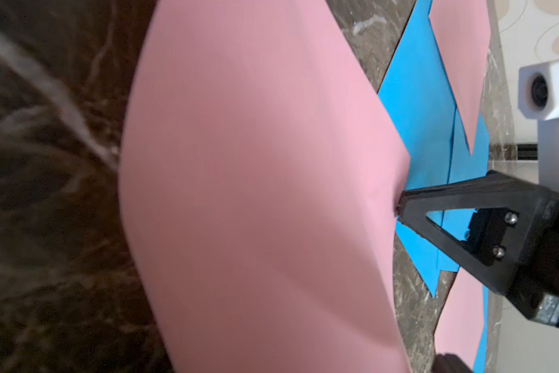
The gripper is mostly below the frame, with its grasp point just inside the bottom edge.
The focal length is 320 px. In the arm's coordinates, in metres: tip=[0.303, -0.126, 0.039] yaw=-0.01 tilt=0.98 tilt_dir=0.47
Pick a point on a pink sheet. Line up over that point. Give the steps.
Pink sheet: at (459, 327)
Spot straight below the gripper: (240, 333)
Offset right in the picture ≈ 0.319 m
Offset up in the picture ≈ -0.123 m
Picture right, in the arm's axes = (cos(yaw), sin(yaw)) = (cos(-0.01), sin(-0.01)) = (1.000, -0.010)
Picture up, in the arm's axes = (-sin(yaw), cos(yaw)) = (0.010, 1.000)
Move = offset right · picture right + offset up · picture up = 0.319 · (1.000, -0.010) + (-0.123) · (0.010, 1.000) = (0.318, -0.126) m
New position = tip + move = (0.303, -0.126) + (0.318, -0.126) = (0.621, -0.252) m
Length of the move = √(0.318² + (-0.126)²) = 0.342 m
Lined up before the move (within 0.02 m)? 0.342 ≥ 0.02, so no
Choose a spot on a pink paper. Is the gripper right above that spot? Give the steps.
Pink paper: at (459, 17)
Spot straight below the gripper: (240, 333)
Offset right in the picture ≈ 0.277 m
Offset up in the picture ≈ 0.190 m
Picture right, in the arm's axes = (cos(yaw), sin(yaw)) = (cos(-0.01), sin(-0.01)) = (1.000, -0.010)
Picture up, in the arm's axes = (-sin(yaw), cos(yaw)) = (0.010, 1.000)
Move = offset right · picture right + offset up · picture up = 0.277 · (1.000, -0.010) + 0.190 · (0.010, 1.000) = (0.279, 0.187) m
New position = tip + move = (0.303, -0.126) + (0.279, 0.187) = (0.582, 0.061) m
Length of the move = √(0.279² + 0.187²) = 0.336 m
Lined up (within 0.02 m)? 0.336 ≥ 0.02, so no
